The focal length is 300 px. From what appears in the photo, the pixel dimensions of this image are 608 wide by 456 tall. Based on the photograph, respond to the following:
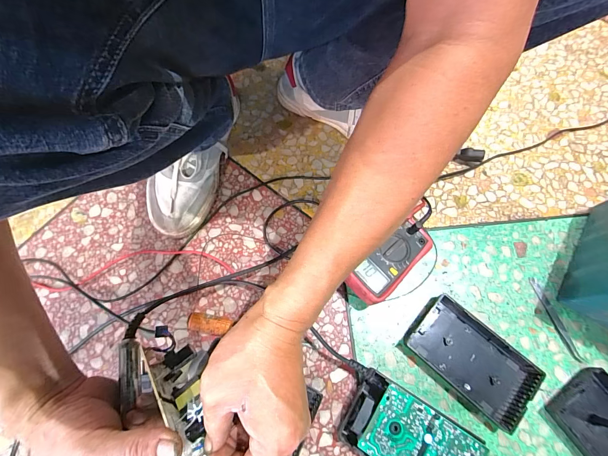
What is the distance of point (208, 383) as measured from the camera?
0.20 meters

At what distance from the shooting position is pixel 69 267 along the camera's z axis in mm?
433

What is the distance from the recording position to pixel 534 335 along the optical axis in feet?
1.36

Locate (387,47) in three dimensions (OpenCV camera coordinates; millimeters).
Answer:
(86, -186, 311)

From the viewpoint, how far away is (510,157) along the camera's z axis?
501mm

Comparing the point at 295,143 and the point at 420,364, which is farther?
the point at 295,143

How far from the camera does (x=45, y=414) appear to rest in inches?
9.03

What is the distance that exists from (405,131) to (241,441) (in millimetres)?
267

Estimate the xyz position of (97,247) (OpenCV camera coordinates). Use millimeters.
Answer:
(-304, 29, 444)

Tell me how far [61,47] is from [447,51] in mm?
194

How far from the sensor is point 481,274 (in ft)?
1.44

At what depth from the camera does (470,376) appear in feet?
1.29

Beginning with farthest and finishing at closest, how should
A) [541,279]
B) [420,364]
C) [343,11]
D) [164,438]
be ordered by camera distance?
[541,279] > [420,364] > [343,11] > [164,438]

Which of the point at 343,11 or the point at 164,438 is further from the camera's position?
the point at 343,11

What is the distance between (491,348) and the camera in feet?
1.31

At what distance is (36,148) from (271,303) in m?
0.16

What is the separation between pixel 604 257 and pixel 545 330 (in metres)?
0.13

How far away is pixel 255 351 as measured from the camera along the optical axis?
20.9 centimetres

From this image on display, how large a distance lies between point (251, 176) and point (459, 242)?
33.5 centimetres

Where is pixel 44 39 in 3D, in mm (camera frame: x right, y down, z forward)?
(-104, -75, 121)

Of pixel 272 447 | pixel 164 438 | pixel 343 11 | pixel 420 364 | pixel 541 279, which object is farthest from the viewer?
pixel 541 279

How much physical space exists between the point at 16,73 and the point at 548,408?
0.57 m

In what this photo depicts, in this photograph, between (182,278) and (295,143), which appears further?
(295,143)
